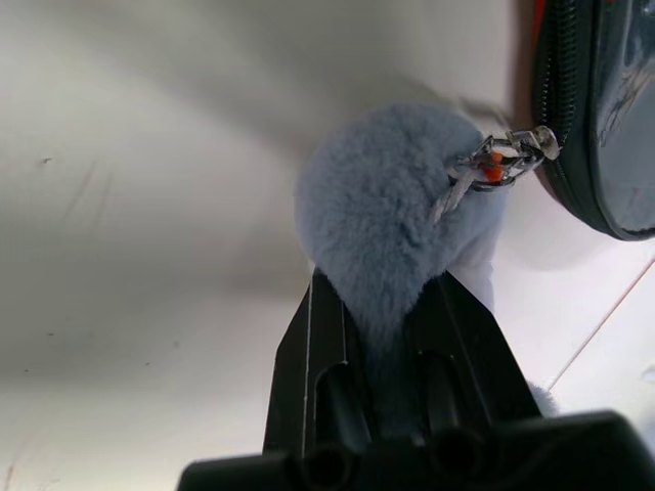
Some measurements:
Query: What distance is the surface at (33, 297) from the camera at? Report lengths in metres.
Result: I'd estimate 0.089 m.
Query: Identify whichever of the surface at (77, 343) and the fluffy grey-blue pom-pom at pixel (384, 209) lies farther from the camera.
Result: The surface at (77, 343), by depth.
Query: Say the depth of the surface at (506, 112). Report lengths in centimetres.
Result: 12.2 cm from the camera.
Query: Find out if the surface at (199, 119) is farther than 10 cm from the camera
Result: nope
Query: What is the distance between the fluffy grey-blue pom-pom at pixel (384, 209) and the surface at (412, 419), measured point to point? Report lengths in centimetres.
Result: The distance is about 3.6 cm.
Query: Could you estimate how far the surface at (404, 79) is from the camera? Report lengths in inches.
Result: Close to 3.8 in.
